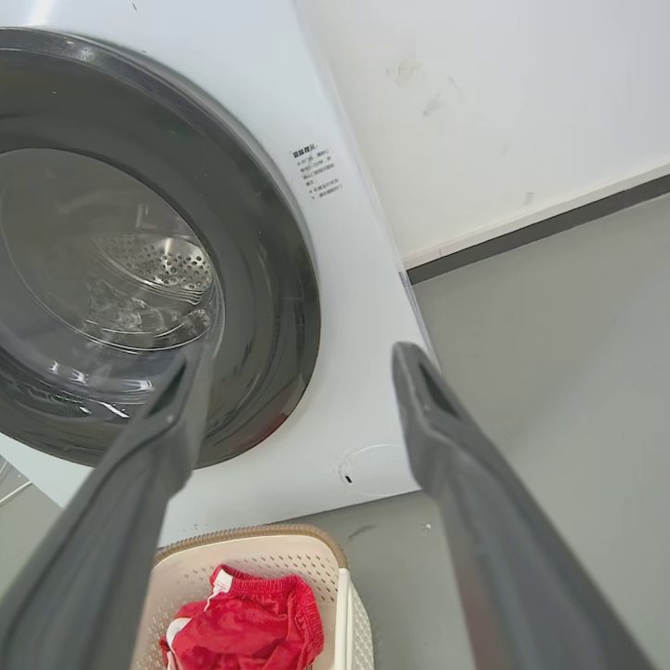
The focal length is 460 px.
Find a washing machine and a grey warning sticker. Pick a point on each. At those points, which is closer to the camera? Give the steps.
Washing machine: at (55, 178), depth ≈ 44.9 cm
Grey warning sticker: at (315, 161), depth ≈ 40.0 cm
Comparison: 40.0 < 44.9
Closer: grey warning sticker
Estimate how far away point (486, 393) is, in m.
0.776
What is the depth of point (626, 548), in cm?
51.3
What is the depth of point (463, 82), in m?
0.878
